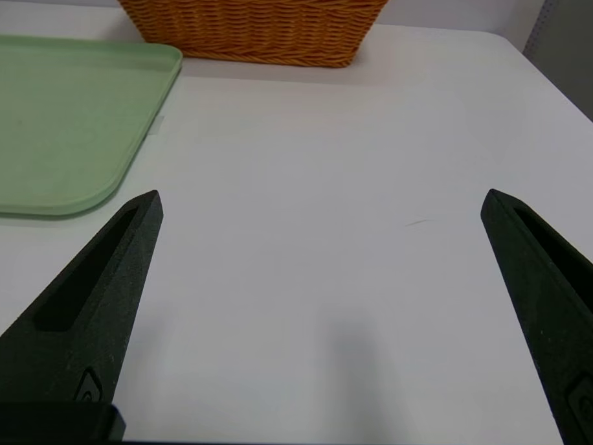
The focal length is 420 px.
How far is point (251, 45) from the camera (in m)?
0.439
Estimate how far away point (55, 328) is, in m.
0.077
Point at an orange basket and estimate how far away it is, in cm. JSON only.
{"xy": [288, 25], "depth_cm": 41.4}
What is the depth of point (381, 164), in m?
0.326
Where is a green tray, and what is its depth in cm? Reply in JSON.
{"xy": [9, 116], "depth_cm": 34.4}
